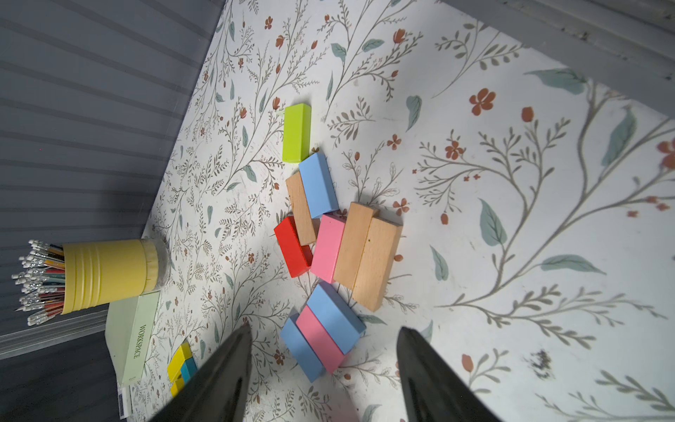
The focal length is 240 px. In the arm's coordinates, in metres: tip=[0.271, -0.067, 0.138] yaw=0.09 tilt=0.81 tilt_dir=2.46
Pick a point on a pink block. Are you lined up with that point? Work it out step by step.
Pink block: pixel (329, 353)
Going straight down, the gripper lands at: (421, 281)
Gap right in the picture ≈ -0.088 m
Gap up in the picture ≈ -0.077 m
Picture right, in the arm's axes = (cos(yaw), sin(yaw)) = (cos(0.09), sin(0.09)) = (0.996, 0.090)
Picture up, in the arm's axes = (-sin(yaw), cos(yaw)) = (-0.090, 0.996)
Move = gap right · picture right + gap up · picture up = -0.088 · (0.996, 0.090) + (-0.077) · (-0.090, 0.996) = (-0.081, -0.085) m
Goal = tip + move = (0.271, -0.067) + (-0.081, -0.085) = (0.190, -0.152) m
Length of the move = √((-0.081)² + (-0.085)²) = 0.117 m
Lined up (within 0.02 m)? 0.117 ≥ 0.02, so no
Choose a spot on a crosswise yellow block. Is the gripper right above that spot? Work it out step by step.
Crosswise yellow block: pixel (296, 113)
Going straight down, the gripper lands at: (421, 281)
Gap right in the picture ≈ -0.127 m
Gap up in the picture ≈ 0.159 m
Picture right, in the arm's axes = (cos(yaw), sin(yaw)) = (cos(0.09), sin(0.09)) = (0.996, 0.090)
Picture up, in the arm's axes = (-sin(yaw), cos(yaw)) = (-0.090, 0.996)
Move = gap right · picture right + gap up · picture up = -0.127 · (0.996, 0.090) + 0.159 · (-0.090, 0.996) = (-0.141, 0.147) m
Goal = tip + move = (0.271, -0.067) + (-0.141, 0.147) = (0.130, 0.080) m
Length of the move = √((-0.141)² + 0.147²) = 0.204 m
Lined up (within 0.02 m)? 0.204 ≥ 0.02, so no
